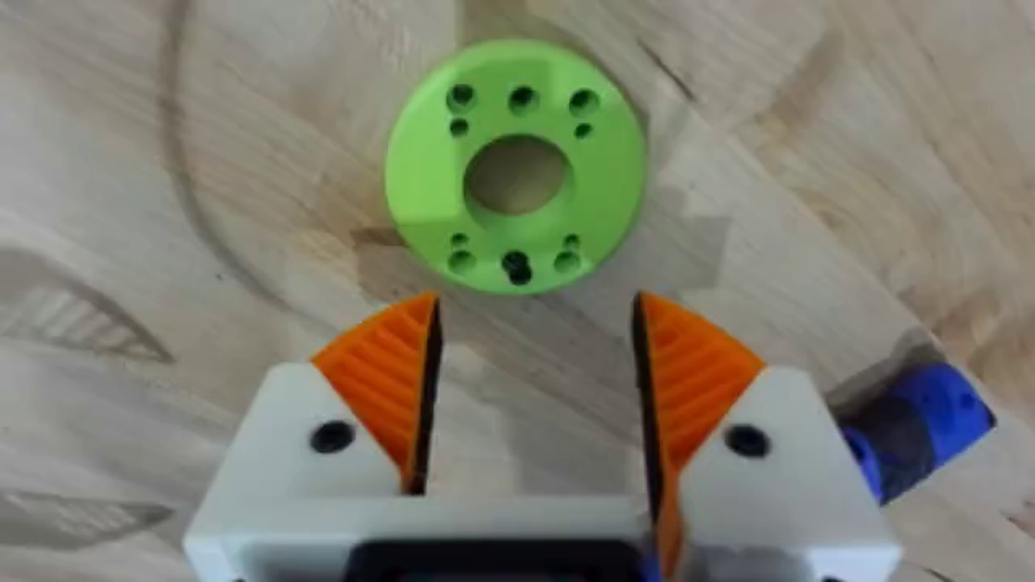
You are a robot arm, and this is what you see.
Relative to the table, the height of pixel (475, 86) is 21 millimetres.
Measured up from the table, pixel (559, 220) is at 19 millimetres.
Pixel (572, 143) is 20 millimetres above the table.
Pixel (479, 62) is 20 millimetres above the table.
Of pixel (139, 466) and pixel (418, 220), pixel (418, 220) is higher.
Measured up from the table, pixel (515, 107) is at 17 millimetres.
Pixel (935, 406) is 28 millimetres above the table.
